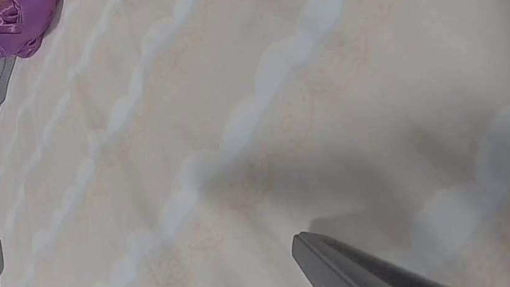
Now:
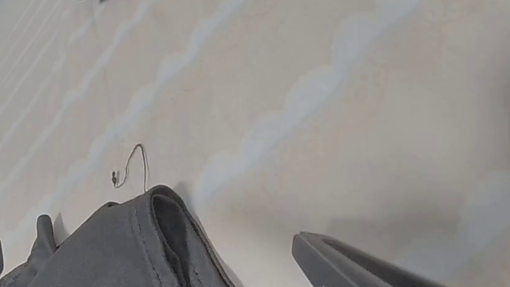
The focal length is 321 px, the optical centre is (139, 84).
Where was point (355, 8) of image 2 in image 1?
[31, 156]
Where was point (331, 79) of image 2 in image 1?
[24, 187]
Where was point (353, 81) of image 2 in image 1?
[27, 189]
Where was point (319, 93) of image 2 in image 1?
[23, 193]
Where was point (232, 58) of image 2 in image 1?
[11, 172]
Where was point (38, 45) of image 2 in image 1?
out of view
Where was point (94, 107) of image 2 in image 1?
out of view
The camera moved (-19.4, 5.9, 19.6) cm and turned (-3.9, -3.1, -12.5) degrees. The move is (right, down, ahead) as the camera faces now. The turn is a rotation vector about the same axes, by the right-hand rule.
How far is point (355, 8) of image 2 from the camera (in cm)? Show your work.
Match in image 1: (31, 156)
Lens distortion: too large to triangulate
Estimated depth ≈ 11.9 cm
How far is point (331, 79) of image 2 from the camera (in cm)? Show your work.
Match in image 1: (24, 187)
Lens distortion: too large to triangulate
Estimated depth ≈ 11.9 cm
